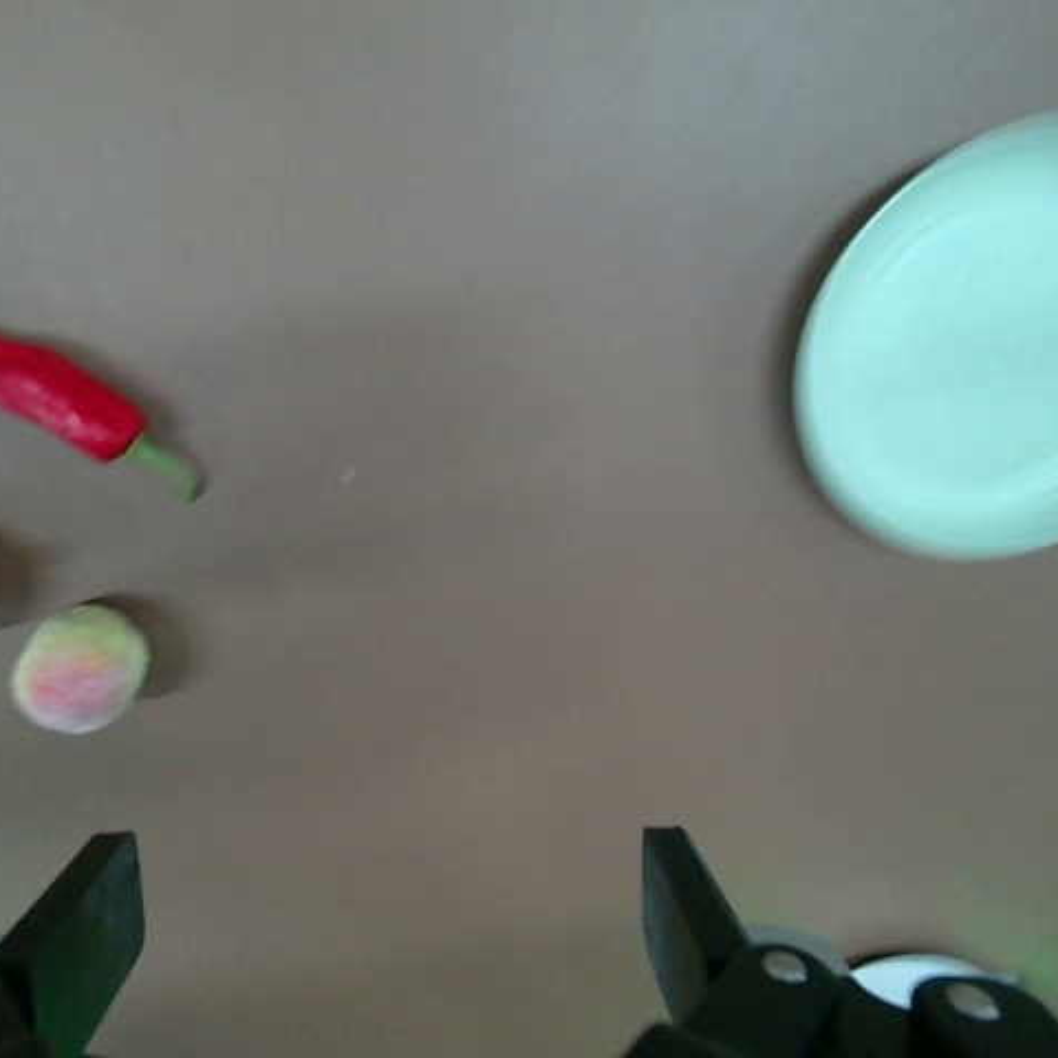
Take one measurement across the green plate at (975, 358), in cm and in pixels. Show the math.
Physical size ≈ 22.4 cm
Opposite edges: (970, 142), (970, 558)
Size in pixels = 558 - 142 = 416 px
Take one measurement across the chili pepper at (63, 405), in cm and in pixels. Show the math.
Physical size ≈ 3.9 cm
Opposite edges: (50, 431), (83, 369)
Size in pixels = √((83 - 50)² + (431 - 369)²) = 70 px
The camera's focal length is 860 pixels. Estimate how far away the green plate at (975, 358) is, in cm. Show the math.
Distance = focal length × physical size / size in pixels = 860 × 22.4 / 416 = 46.3 cm
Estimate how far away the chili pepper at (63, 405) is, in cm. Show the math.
Distance = focal length × physical size / size in pixels = 860 × 3.9 / 70 = 47.9 cm
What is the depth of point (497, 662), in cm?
55.5
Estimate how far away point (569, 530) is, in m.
0.520
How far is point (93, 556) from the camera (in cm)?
54.1
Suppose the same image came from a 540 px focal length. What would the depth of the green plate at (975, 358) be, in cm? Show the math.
Distance = focal length × physical size / size in pixels = 540 × 22.4 / 416 = 29.1 cm
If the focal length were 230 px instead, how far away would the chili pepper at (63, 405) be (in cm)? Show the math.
Distance = focal length × physical size / size in pixels = 230 × 3.9 / 70 = 12.8 cm
